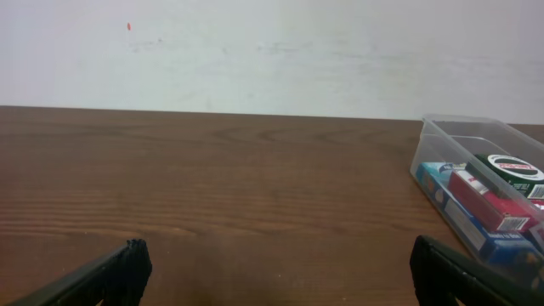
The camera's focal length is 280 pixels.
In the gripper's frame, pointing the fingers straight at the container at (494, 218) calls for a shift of 24 centimeters to the right and 12 centimeters down.
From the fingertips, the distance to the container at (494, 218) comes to 32 centimeters.
